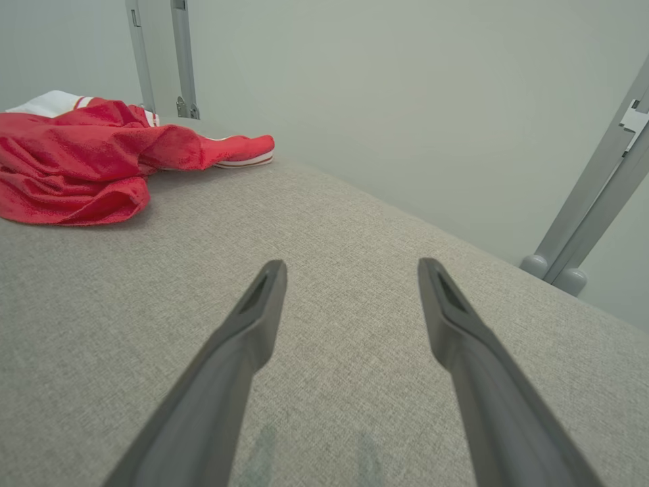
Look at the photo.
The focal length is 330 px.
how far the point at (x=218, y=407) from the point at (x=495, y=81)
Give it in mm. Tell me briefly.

It's about 528 millimetres.

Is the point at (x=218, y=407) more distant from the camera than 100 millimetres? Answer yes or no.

No

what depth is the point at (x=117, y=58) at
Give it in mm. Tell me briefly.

Somewhere near 678 millimetres.

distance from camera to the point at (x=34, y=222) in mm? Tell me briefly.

It's roughly 247 millimetres from the lens.

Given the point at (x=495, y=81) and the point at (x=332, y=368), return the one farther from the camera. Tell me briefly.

The point at (x=495, y=81) sits farther back.

